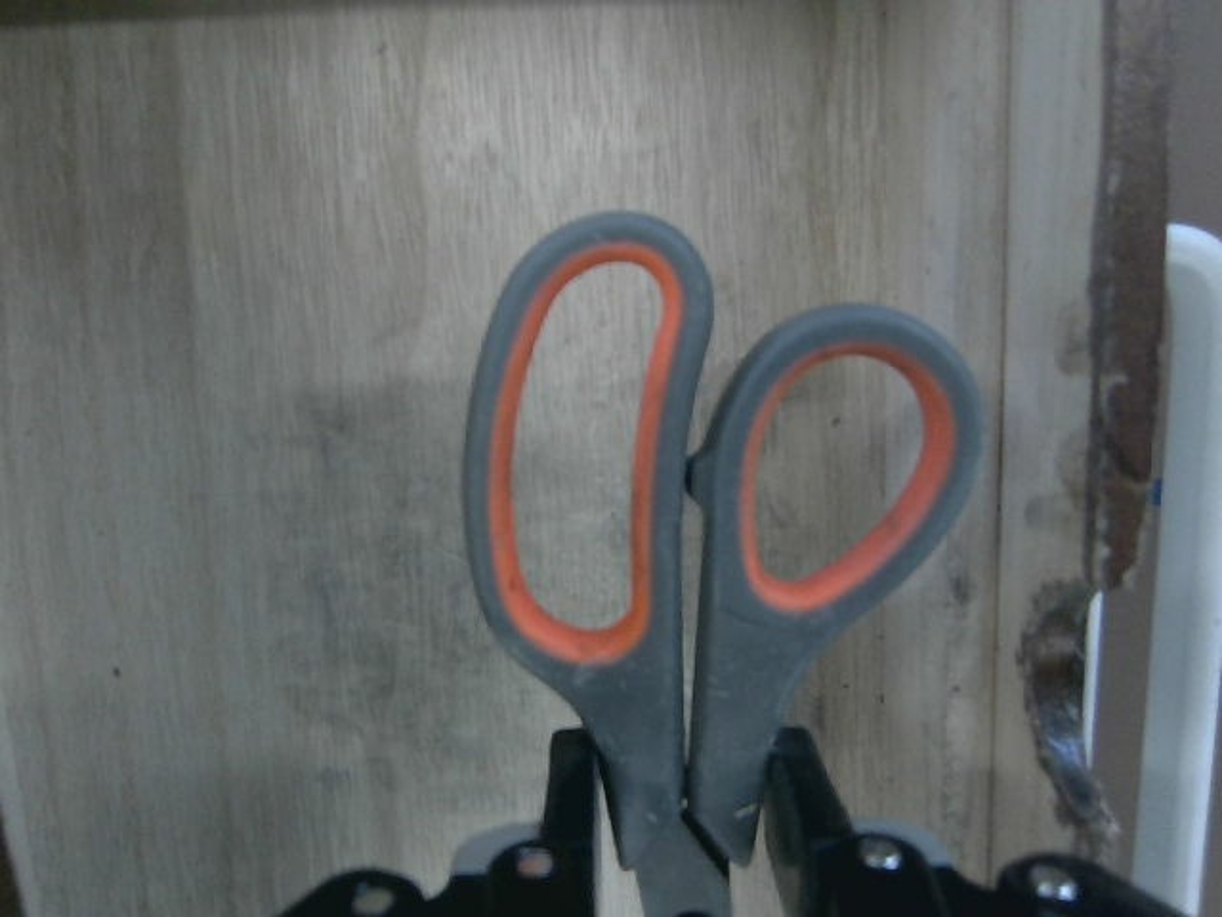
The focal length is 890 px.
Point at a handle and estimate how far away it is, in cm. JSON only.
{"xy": [617, 673], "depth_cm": 13.8}
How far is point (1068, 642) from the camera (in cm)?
15.1
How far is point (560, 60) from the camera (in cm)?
18.9
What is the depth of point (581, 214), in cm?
19.4
